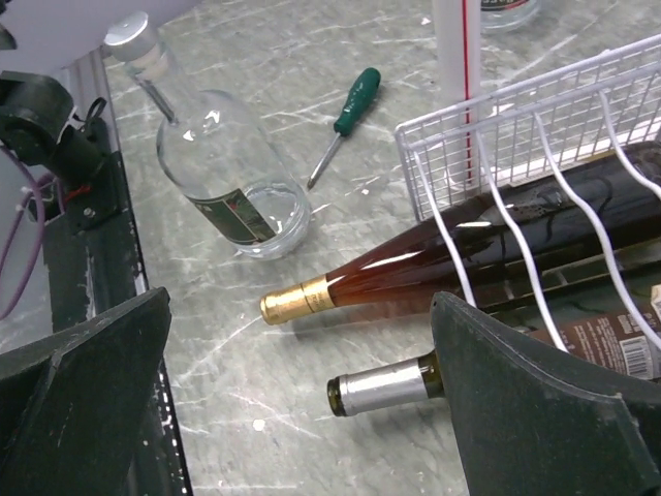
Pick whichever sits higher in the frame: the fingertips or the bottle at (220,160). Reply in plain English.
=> The bottle at (220,160) is higher in the frame.
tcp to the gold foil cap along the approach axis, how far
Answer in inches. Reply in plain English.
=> Only counting the approach direction, the gold foil cap is forward of the fingertip plane by 4.8 in.
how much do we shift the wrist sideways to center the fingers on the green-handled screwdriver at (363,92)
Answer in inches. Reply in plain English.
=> The lateral shift required before the jaws line up with the green-handled screwdriver is 2.3 in to the right.
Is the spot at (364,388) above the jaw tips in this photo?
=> No.
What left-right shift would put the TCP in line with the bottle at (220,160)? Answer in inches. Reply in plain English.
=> The horizontal offset in the image from the tool tip to the bottle at (220,160) is 2.7 in to the left.
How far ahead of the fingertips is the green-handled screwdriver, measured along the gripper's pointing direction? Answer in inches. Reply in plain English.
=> In the gripper's forward direction, the gap from the tips to the green-handled screwdriver measures 14.7 in.
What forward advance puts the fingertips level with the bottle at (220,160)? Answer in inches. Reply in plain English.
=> To be level with the bottle at (220,160), the gripper must still advance 7.5 in.
